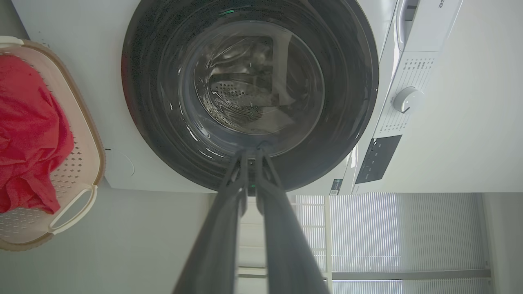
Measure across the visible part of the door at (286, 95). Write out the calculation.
True size ~ 48.5 cm
Opposite edges: (125, 95), (375, 95)
Size in pixels = 375 - 125 = 250 px
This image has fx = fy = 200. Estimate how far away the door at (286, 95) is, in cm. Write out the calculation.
Distance from the camera = focal length * true size / size in pixels = 200 * 48.5 / 250 = 38.8 cm
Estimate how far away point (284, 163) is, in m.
0.49
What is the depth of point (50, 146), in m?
0.34
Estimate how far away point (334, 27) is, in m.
0.32
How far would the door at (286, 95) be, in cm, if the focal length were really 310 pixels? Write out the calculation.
Distance from the camera = focal length * true size / size in pixels = 310 * 48.5 / 250 = 60.1 cm
